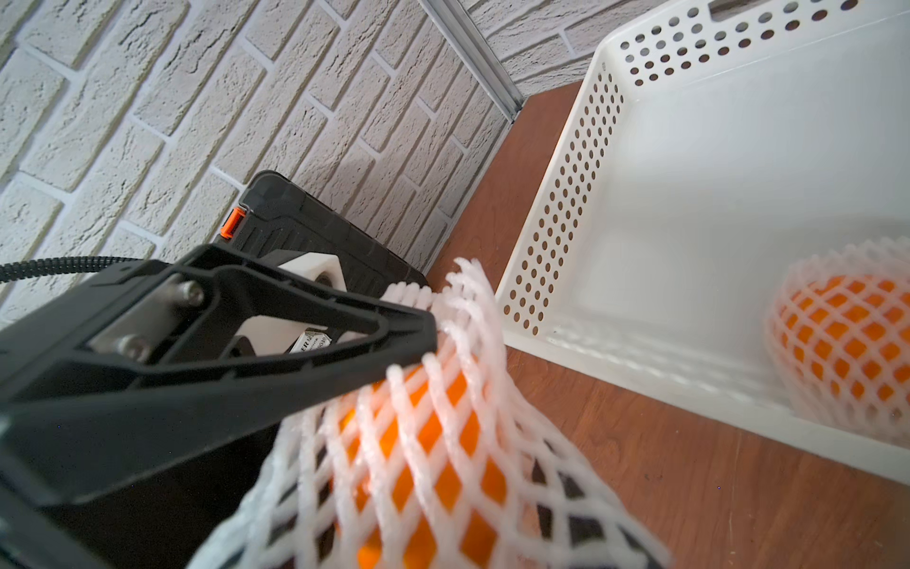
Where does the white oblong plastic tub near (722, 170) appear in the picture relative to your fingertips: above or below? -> Above.
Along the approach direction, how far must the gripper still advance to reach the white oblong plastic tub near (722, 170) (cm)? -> ~22.0 cm.
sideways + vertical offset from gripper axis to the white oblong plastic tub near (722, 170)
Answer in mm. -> Right by 239 mm / up by 44 mm.
